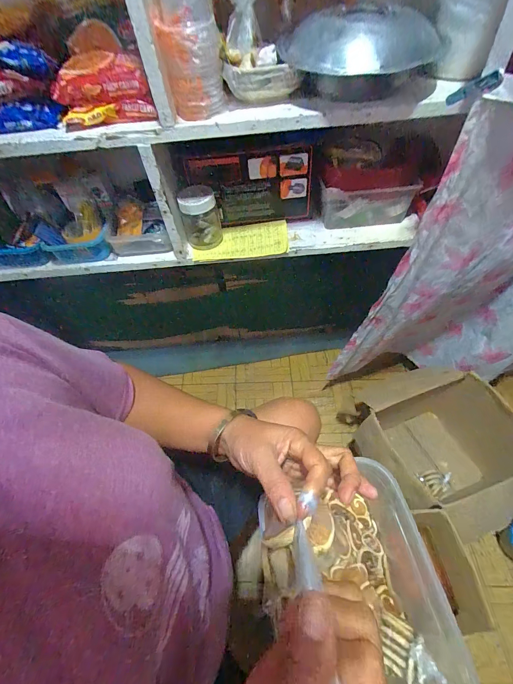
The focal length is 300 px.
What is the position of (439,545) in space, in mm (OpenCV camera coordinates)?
(394, 439, 646)

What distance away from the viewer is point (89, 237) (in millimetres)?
625

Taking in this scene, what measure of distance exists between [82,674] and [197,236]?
1.975 feet

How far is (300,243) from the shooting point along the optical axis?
2.091 ft

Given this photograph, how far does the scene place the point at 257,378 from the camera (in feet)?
3.96

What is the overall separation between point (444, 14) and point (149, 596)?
71.8 cm

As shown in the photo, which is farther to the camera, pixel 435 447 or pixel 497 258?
pixel 435 447

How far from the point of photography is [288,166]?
583mm

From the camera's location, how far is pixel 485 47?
424mm

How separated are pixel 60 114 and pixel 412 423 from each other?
1.16 meters

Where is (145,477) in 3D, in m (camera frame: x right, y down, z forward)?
(-0.095, 0.115, 0.256)

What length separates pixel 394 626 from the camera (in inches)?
19.42

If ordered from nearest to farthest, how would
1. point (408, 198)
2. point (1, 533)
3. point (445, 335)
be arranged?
point (1, 533) → point (408, 198) → point (445, 335)

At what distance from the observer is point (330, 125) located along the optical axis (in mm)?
449

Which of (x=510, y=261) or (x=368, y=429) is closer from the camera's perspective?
(x=510, y=261)

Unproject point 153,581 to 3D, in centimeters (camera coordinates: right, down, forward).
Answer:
(-8.3, 19.2, 24.1)

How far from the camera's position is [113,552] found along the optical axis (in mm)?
216

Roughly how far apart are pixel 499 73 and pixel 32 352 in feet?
1.82

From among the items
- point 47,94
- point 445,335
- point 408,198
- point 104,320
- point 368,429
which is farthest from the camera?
point 104,320

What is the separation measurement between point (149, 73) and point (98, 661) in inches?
23.12

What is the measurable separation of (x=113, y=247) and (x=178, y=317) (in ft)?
1.78

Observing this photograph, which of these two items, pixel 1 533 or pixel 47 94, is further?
pixel 47 94

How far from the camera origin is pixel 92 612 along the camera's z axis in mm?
191
